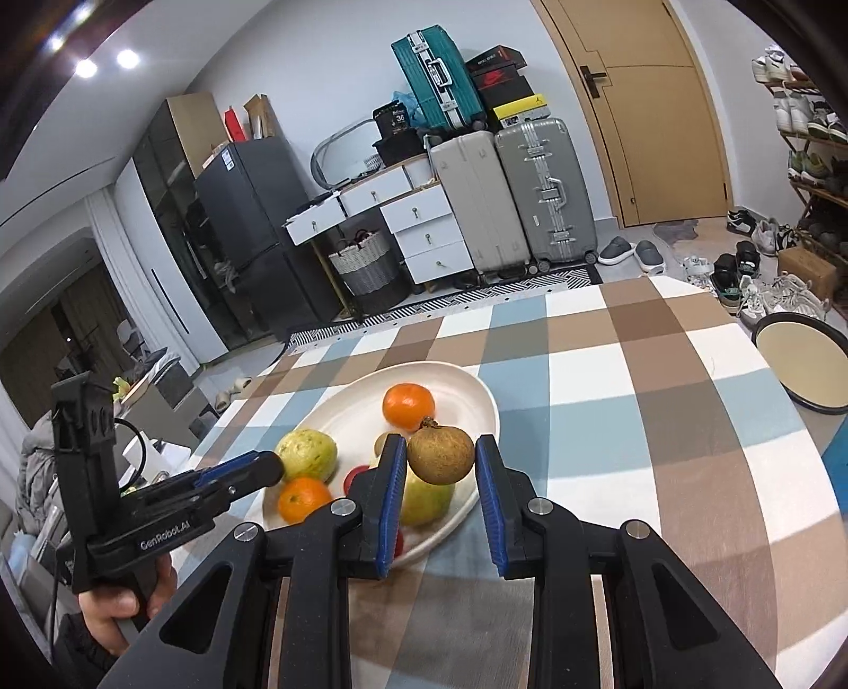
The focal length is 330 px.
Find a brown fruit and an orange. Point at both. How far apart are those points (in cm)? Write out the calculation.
Brown fruit: at (440, 453), depth ≈ 11.9 cm
Orange: at (305, 494), depth ≈ 20.7 cm
Offset in the image plane ≈ 11.4 cm
Depth offset = 20.7 - 11.9 = 8.8 cm
Total distance = √(offset in the image plane² + depth offset²) = √(11.4² + 8.8²) = 14.4 cm
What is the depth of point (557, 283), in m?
1.564
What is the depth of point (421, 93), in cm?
134.2
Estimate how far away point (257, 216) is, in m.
2.009
